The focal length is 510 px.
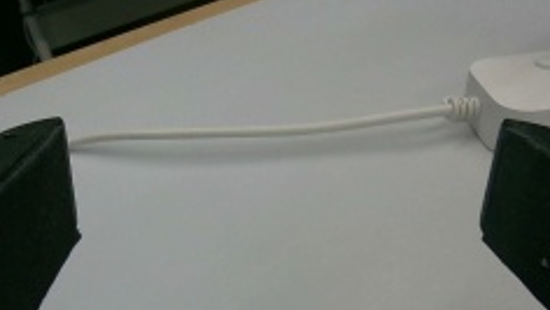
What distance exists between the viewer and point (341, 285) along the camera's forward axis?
226mm

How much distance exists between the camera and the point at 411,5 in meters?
0.513

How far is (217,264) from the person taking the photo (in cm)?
24.3

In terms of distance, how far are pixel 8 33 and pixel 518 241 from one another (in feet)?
5.814

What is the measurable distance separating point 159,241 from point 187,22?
0.366 metres

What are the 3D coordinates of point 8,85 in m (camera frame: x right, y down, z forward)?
(-0.261, -0.069, 0.477)

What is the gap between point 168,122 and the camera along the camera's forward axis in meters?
0.366

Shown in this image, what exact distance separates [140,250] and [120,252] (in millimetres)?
11

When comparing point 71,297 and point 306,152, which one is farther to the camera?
point 306,152

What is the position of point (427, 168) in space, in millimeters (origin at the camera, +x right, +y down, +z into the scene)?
(85, 8, 290)

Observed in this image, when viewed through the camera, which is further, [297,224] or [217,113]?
[217,113]

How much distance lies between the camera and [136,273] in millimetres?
242

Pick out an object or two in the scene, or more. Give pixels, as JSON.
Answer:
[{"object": "cord", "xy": [262, 134]}]

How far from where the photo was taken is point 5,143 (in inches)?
3.46

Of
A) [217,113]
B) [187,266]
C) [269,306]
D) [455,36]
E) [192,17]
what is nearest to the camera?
[269,306]

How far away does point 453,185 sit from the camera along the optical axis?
277 millimetres

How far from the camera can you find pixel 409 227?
0.828 ft

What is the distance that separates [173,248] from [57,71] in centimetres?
31.6
